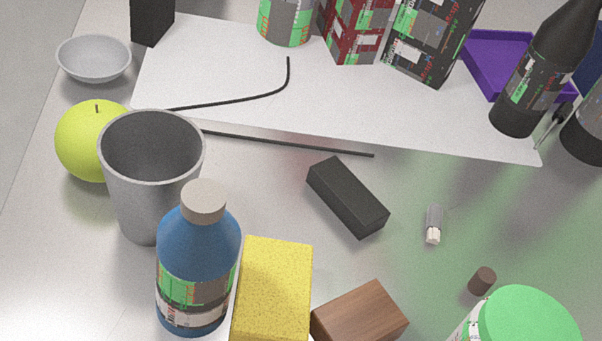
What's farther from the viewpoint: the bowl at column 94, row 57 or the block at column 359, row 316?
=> The bowl
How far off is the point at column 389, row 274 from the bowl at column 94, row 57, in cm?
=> 41.7 cm
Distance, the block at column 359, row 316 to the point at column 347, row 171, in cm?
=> 16.8 cm
